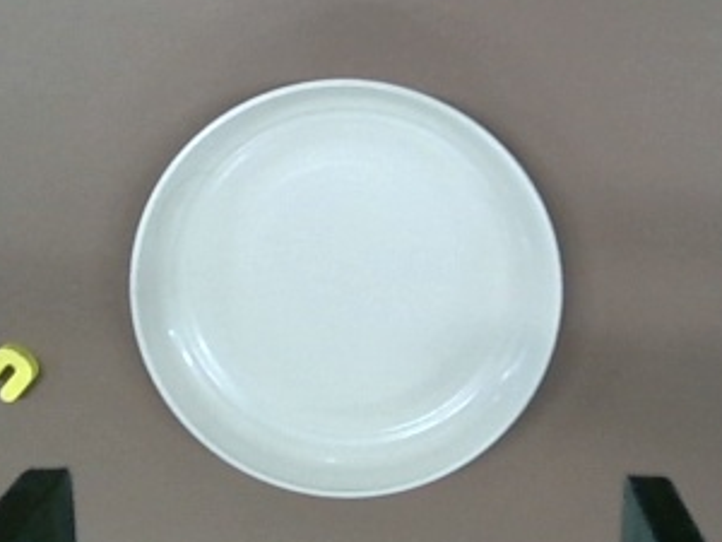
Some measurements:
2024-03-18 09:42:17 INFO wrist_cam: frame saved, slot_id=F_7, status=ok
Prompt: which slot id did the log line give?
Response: The slot id is F_7.

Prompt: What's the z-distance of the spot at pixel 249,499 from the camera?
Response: 49.1 cm

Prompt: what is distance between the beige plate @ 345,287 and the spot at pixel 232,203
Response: 6.7 cm

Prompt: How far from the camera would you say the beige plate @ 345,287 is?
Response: 45.5 cm

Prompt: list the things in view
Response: plate, yellow curved piece, two gripper tips, grey-brown surface

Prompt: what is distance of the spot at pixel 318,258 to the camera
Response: 45.2 cm

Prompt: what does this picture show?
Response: An empty, pale round plate on a plain grey-brown surface, with a small yellow curved piece at the left edge and dark gripper tips in the bottom corners.

